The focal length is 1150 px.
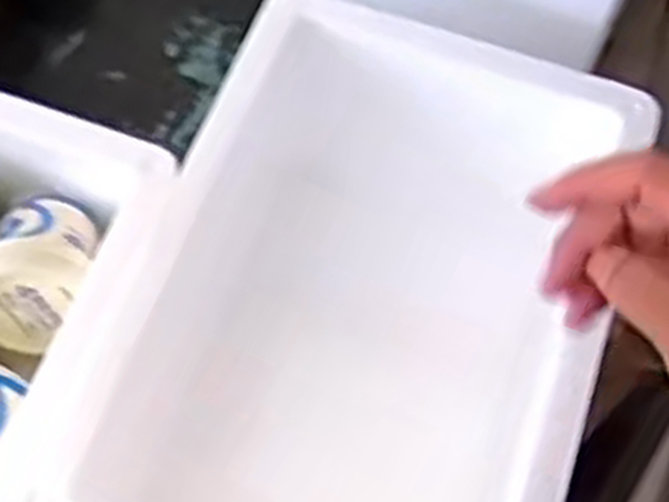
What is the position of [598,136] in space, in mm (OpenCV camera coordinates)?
(143, -62, 636)

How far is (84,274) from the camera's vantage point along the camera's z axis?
58.4 centimetres

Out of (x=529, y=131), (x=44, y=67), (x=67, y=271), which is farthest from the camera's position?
(x=44, y=67)

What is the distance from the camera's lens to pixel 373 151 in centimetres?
67.2

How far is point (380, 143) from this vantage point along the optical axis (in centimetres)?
67.0

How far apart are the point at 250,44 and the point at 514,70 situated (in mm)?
147

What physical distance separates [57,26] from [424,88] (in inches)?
12.55

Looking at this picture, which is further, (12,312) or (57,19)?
(57,19)

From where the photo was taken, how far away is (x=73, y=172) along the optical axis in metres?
0.604

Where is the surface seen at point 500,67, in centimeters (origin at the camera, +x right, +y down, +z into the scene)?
(9.0, -9.9, 63.6)

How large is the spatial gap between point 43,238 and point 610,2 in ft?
1.142

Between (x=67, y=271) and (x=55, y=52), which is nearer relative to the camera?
(x=67, y=271)

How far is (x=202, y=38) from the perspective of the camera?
2.744 ft

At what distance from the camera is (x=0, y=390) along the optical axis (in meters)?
0.556

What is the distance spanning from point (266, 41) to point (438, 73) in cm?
9.7

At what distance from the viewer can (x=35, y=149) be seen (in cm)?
59.9

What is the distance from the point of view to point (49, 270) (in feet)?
1.885

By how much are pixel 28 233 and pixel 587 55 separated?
13.77 inches

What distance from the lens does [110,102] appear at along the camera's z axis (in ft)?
2.708

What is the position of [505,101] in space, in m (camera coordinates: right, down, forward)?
(0.094, -0.082, 0.642)

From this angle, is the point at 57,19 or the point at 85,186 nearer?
the point at 85,186

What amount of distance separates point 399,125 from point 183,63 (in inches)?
8.72

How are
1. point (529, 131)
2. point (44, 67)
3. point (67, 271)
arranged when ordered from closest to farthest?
point (67, 271) < point (529, 131) < point (44, 67)
